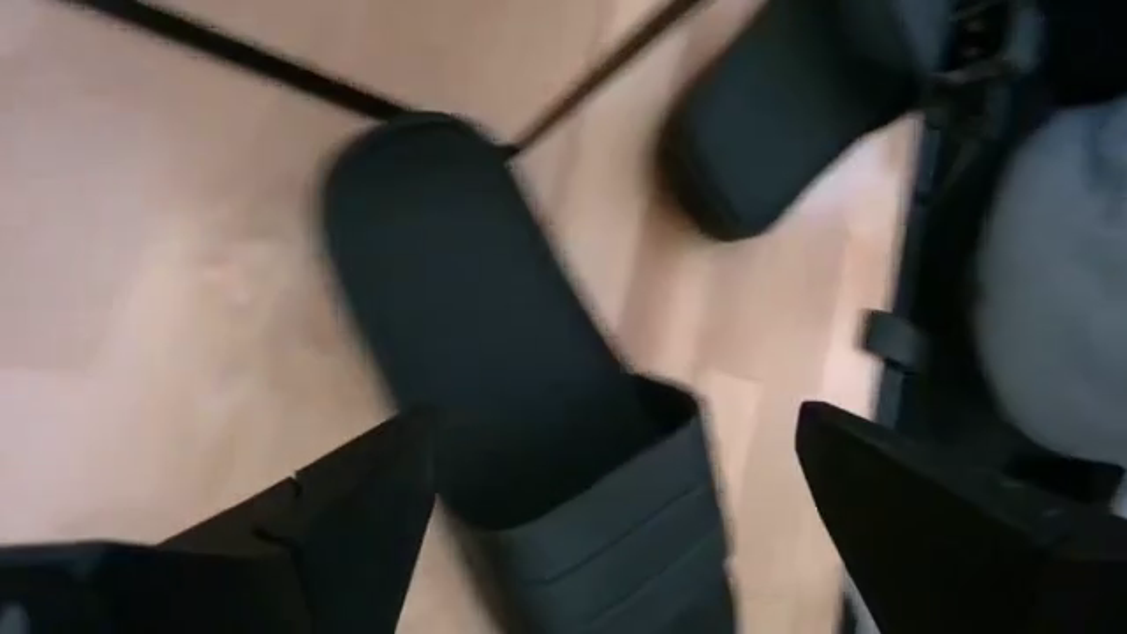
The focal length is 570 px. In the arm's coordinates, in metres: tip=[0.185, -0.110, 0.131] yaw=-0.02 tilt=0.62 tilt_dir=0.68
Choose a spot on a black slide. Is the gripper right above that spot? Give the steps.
Black slide: pixel (812, 80)
Where the gripper would land: (427, 380)
Gap right in the picture: about 0.189 m
Gap up in the picture: about 0.151 m
Picture right, in the arm's axes = (cos(yaw), sin(yaw)) = (cos(-0.02), sin(-0.02)) = (1.000, -0.020)
Picture up, in the arm's axes = (-sin(yaw), cos(yaw)) = (0.020, 1.000)
Move = gap right * picture right + gap up * picture up = 0.189 * (1.000, -0.020) + 0.151 * (0.020, 1.000) = (0.192, 0.147) m
Target = tip + move = (0.185, -0.110) + (0.192, 0.147) = (0.377, 0.037) m
Length of the move = sqrt(0.192^2 + 0.147^2) = 0.242 m
Lined up (within 0.02 m)? 0.242 >= 0.02, so no
